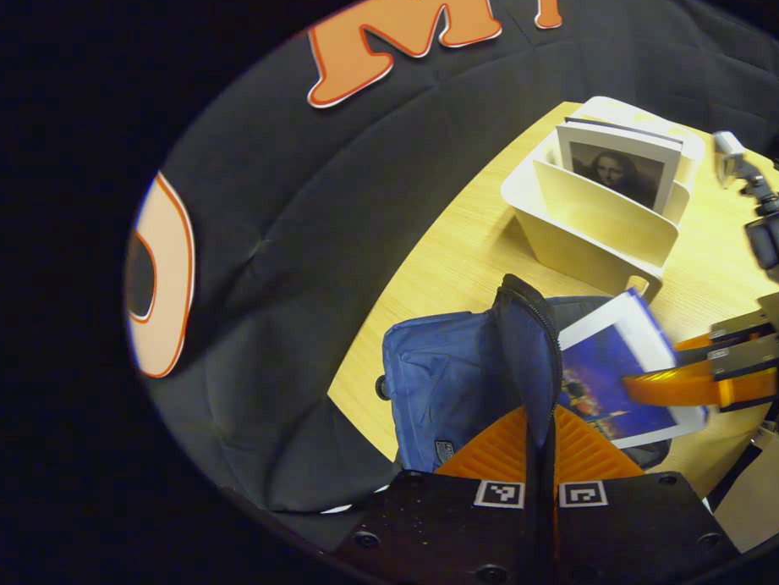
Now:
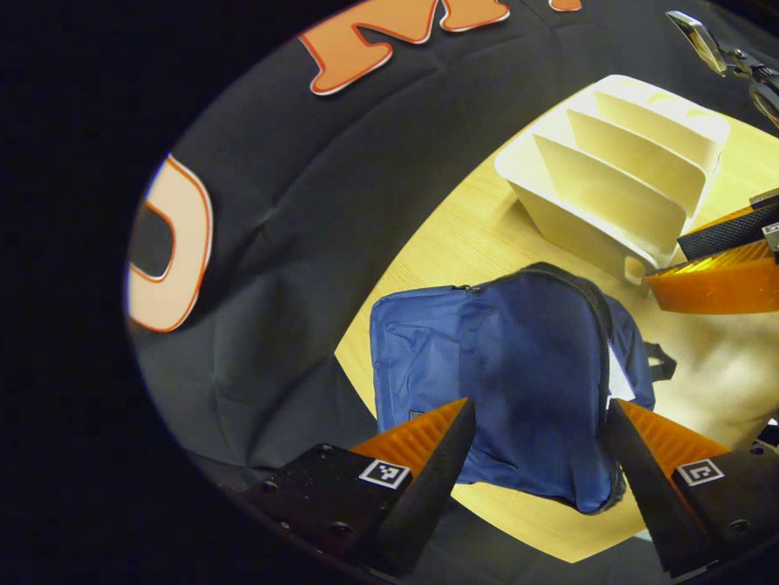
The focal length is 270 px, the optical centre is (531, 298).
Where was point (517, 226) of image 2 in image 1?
[511, 250]
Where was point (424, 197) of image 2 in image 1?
[411, 226]
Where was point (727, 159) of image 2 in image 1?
[706, 174]
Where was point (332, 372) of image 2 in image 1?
[328, 414]
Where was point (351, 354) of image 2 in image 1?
[346, 393]
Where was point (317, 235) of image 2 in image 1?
[307, 269]
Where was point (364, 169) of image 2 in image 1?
[355, 196]
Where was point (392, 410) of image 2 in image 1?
[415, 441]
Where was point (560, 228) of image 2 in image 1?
[564, 252]
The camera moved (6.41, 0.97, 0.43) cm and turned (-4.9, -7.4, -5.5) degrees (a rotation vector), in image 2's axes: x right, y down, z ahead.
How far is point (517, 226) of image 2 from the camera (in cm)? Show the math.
In image 1: (511, 250)
Lens distortion: too large to triangulate
Depth ≈ 49.7 cm
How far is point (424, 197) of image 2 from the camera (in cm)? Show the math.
In image 1: (411, 226)
Lens distortion: too large to triangulate
Depth ≈ 50.6 cm
